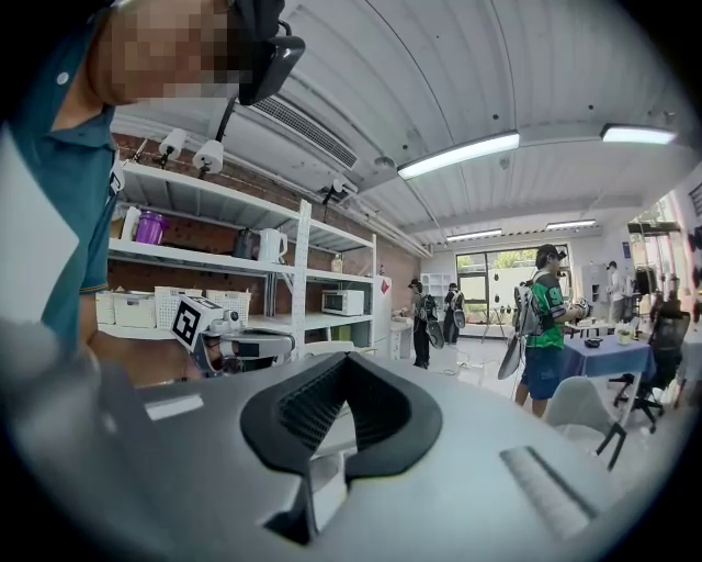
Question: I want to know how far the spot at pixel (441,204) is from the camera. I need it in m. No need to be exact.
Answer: Approximately 2.7m

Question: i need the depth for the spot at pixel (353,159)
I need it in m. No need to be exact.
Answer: Approximately 1.6m

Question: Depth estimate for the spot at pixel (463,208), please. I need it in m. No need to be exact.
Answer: Approximately 2.7m

